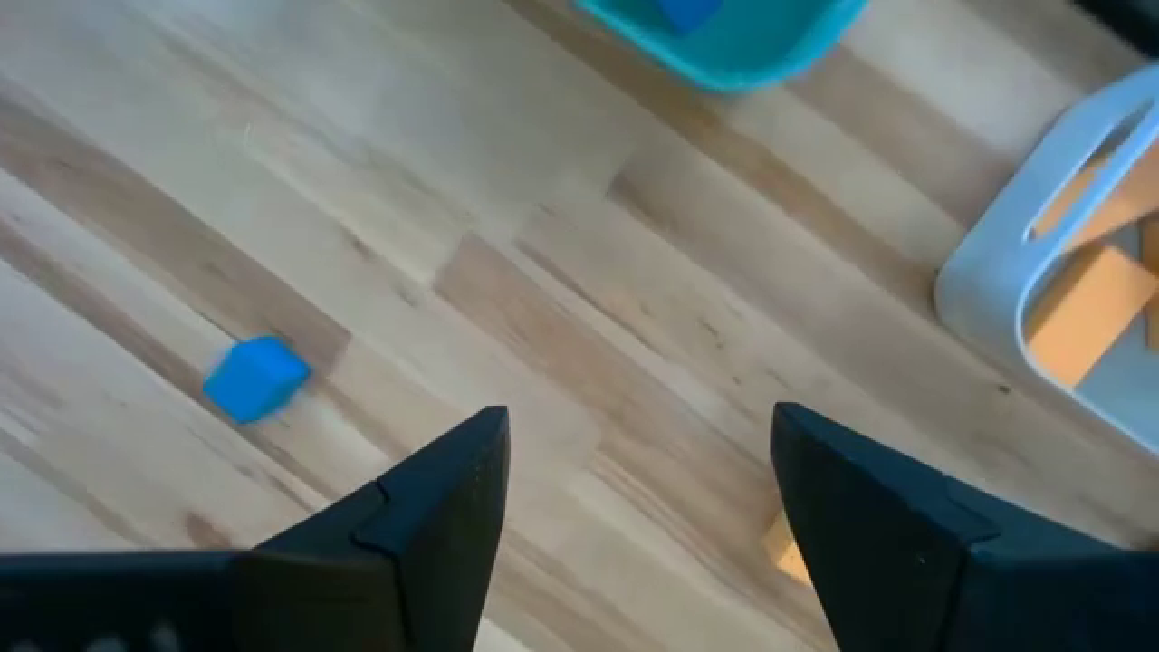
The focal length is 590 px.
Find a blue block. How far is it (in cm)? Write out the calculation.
Position in the image: (256, 381)
Edge pixels: (228, 413), (284, 344)
Size in the image = sqrt((284 - 228)^2 + (413 - 344)^2) = 89 px
Actual size: about 4.2 cm
Distance from the camera = focal length * actual size / size in the image = 590 * 4.2 / 89 = 27.8 cm
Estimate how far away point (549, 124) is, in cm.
28.7
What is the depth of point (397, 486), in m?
0.074
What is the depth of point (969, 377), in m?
0.287
